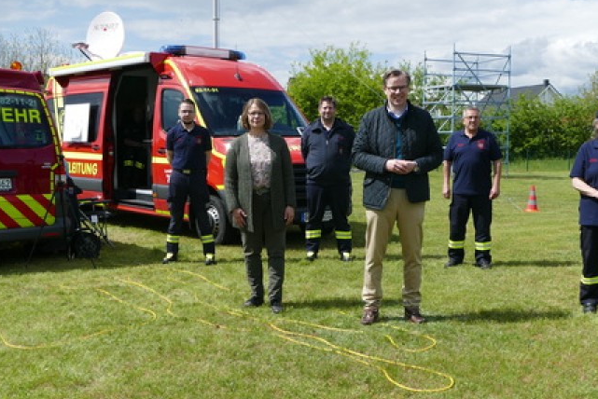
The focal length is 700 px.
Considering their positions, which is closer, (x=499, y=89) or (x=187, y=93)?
(x=187, y=93)

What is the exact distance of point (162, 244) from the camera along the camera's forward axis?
9.84m

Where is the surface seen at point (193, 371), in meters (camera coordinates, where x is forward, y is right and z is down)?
(4.57, -0.68, 1.11)

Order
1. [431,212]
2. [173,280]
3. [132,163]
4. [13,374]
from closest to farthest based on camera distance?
1. [13,374]
2. [173,280]
3. [132,163]
4. [431,212]

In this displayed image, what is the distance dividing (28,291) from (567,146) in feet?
119

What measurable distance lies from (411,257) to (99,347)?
2443mm

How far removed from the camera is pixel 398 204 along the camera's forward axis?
5421 millimetres

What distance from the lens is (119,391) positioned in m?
4.26

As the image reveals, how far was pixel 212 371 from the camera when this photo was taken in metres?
4.55

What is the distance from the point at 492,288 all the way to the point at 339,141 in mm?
2560

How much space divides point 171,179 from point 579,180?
461cm

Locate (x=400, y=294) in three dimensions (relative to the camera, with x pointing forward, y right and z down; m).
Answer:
(6.63, 0.97, 0.90)

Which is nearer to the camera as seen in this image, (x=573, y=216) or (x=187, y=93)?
(x=187, y=93)

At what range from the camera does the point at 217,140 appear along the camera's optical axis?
30.7ft

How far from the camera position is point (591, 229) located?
19.3 feet

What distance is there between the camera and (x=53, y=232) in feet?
27.4

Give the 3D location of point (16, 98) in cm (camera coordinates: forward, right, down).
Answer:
(822, -324, -116)

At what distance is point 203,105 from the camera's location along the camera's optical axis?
31.4 ft

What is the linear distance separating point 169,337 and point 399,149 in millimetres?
2243

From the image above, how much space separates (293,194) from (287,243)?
11.8ft

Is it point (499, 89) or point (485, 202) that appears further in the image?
point (499, 89)

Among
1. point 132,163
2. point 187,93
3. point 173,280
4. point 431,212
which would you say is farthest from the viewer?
point 431,212

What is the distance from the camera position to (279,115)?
1014 cm
